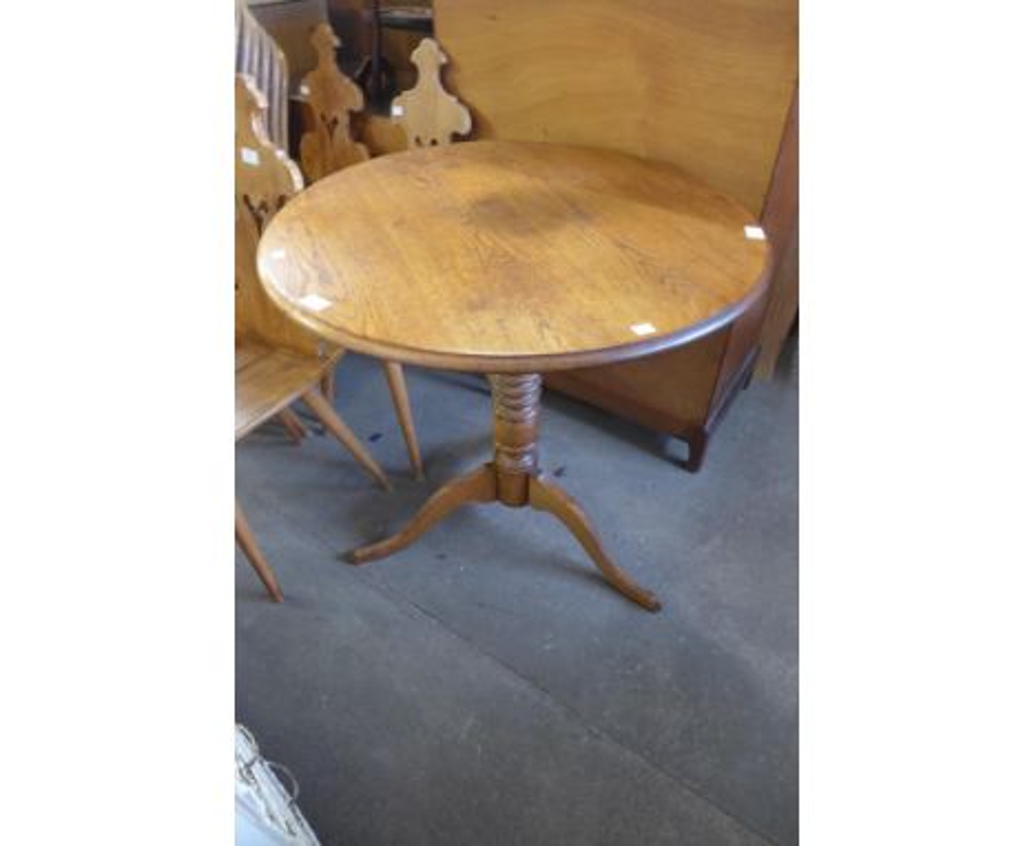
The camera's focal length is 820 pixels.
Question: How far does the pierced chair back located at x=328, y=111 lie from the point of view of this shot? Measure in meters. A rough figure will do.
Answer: 1.84 m

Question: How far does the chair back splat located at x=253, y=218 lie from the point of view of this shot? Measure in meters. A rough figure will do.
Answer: 1.34 m

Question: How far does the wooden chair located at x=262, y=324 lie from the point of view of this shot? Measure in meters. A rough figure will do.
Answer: 1.43 m

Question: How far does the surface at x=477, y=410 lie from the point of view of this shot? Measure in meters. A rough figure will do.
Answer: 1.90 m

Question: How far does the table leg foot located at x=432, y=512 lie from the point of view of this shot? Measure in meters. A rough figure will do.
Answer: 1.50 m

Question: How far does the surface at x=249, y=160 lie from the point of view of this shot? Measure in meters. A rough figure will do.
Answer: 1.31 m

